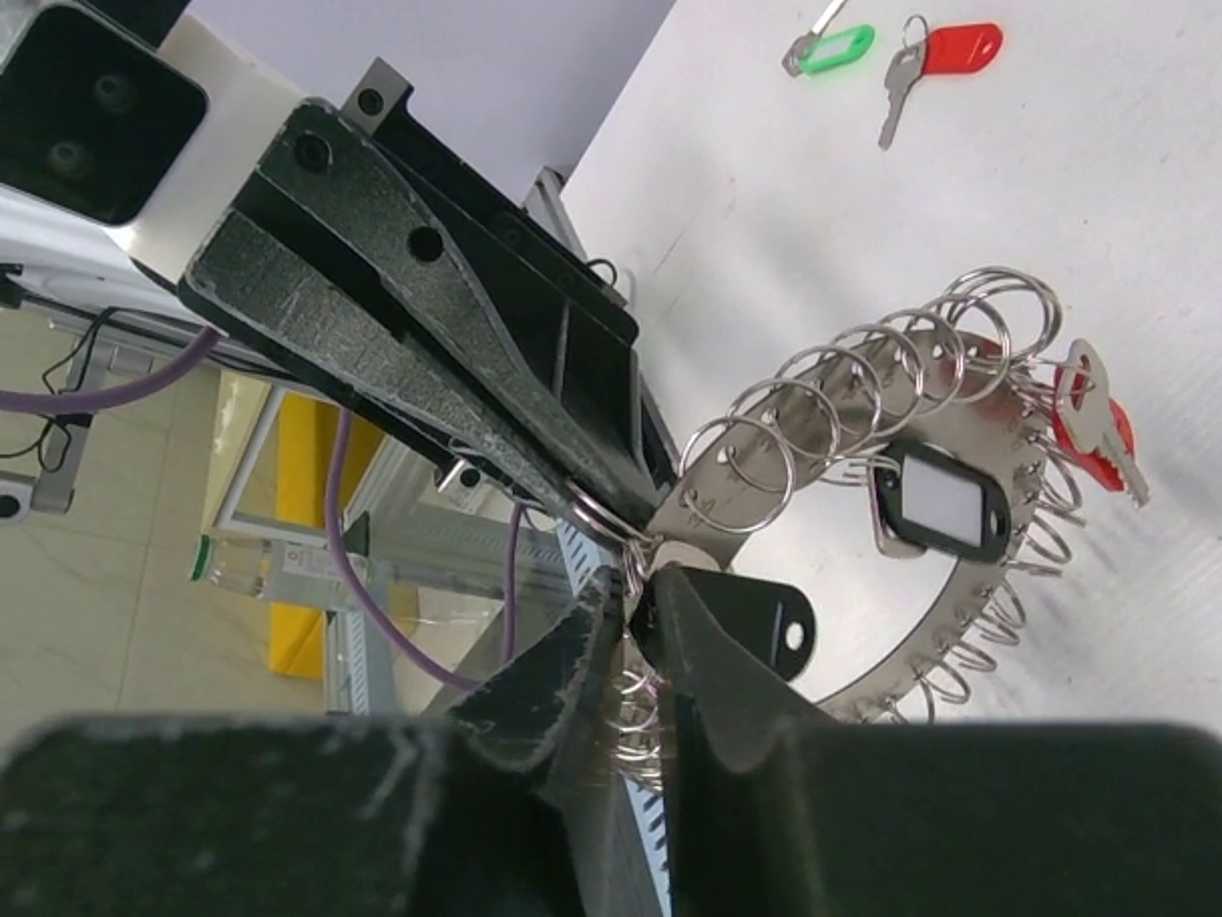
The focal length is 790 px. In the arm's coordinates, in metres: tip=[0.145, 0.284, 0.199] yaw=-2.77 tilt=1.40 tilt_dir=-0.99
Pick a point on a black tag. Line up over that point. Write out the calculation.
Black tag: pixel (939, 503)
Going straight down, the gripper lands at: (1085, 685)
Error right in the image ≈ 0.033 m (measured in the arm's xy plane; from this camera angle, the point appears left of the landing spot)
Error up in the image ≈ 0.019 m
Image right, in the arm's axes = (cos(yaw), sin(yaw)) = (cos(-2.77), sin(-2.77)) = (-0.932, -0.363)
Image up, in the arm's axes = (-sin(yaw), cos(yaw)) = (0.363, -0.932)
Move = error right × image right + error up × image up = 0.033 × (-0.932, -0.363) + 0.019 × (0.363, -0.932) = (-0.024, -0.030) m
Goal = tip + move = (0.145, 0.284) + (-0.024, -0.030) = (0.121, 0.254) m
Length of the move = √((-0.024)² + (-0.030)²) = 0.038 m
Lined up already (within 0.02 m)? 0.038 ≥ 0.02, so no
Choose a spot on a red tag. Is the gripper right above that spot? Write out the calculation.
Red tag: pixel (961, 49)
Going straight down, the gripper lands at: (1085, 685)
Error right in the image ≈ 0.012 m (measured in the arm's xy plane; from this camera angle, the point appears left of the landing spot)
Error up in the image ≈ 0.288 m
Image right, in the arm's axes = (cos(yaw), sin(yaw)) = (cos(-2.77), sin(-2.77)) = (-0.932, -0.363)
Image up, in the arm's axes = (-sin(yaw), cos(yaw)) = (0.363, -0.932)
Move = error right × image right + error up × image up = 0.012 × (-0.932, -0.363) + 0.288 × (0.363, -0.932) = (0.093, -0.273) m
Goal = tip + move = (0.145, 0.284) + (0.093, -0.273) = (0.238, 0.011) m
Length of the move = √(0.093² + (-0.273)²) = 0.288 m
Lined up (within 0.02 m)? 0.288 ≥ 0.02, so no
